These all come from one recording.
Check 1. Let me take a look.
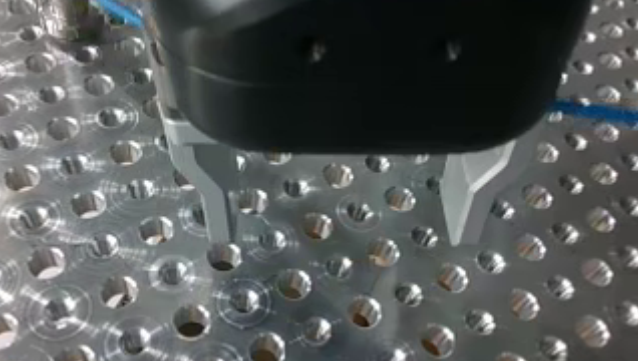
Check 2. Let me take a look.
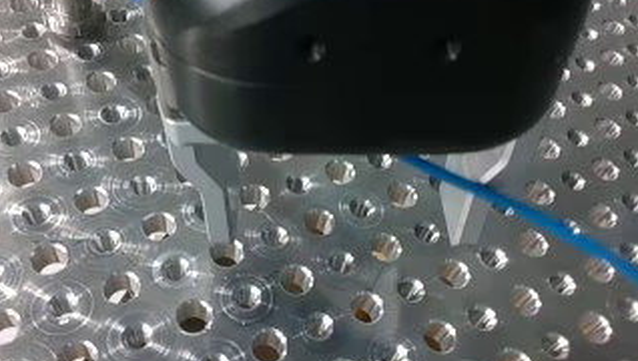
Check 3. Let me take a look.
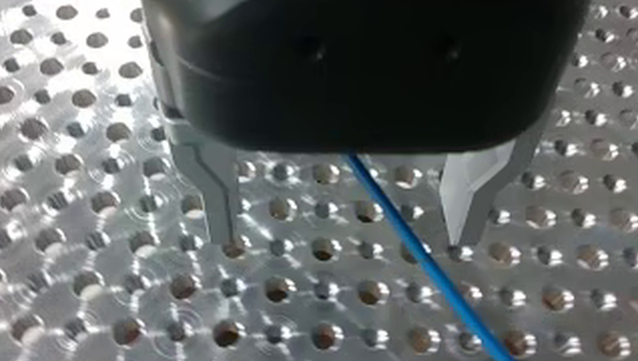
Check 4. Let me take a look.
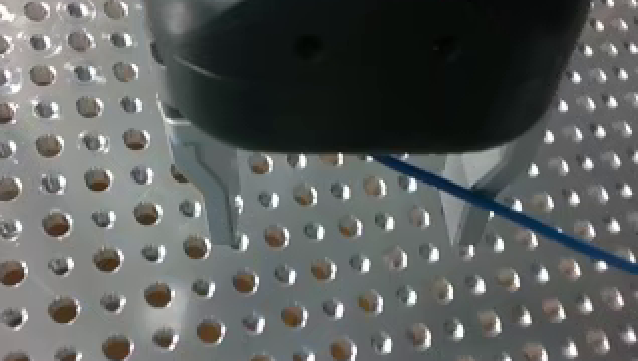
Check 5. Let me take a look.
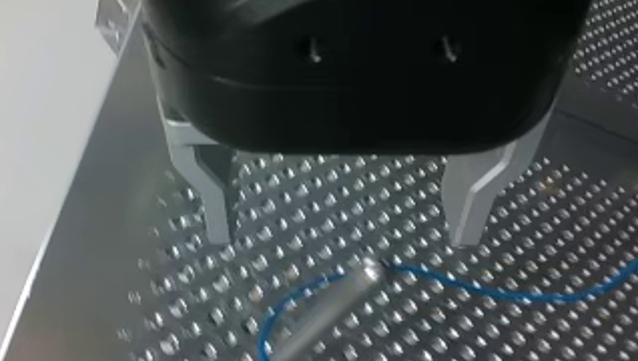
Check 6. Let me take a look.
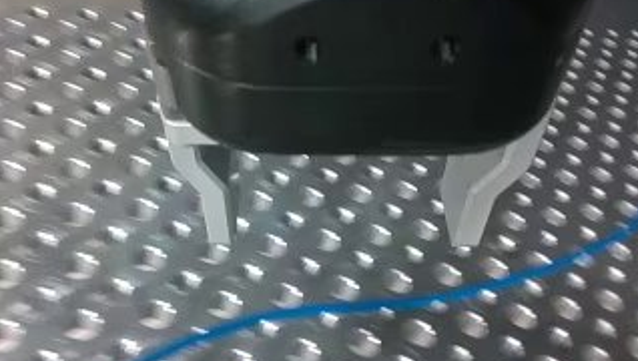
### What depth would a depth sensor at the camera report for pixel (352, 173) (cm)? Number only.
23.6

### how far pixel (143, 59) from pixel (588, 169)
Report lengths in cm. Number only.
19.9

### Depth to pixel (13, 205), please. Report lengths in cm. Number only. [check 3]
19.1

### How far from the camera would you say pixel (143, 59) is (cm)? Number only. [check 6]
25.1

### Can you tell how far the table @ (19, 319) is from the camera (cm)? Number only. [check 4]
18.2

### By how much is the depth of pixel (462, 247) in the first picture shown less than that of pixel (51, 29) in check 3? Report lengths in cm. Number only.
5.4

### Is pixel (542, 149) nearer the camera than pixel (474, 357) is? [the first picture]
nope

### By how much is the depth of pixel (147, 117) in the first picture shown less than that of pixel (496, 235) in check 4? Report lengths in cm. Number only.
5.3

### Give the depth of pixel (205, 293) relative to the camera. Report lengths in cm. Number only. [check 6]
18.4

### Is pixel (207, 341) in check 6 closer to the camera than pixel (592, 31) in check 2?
yep

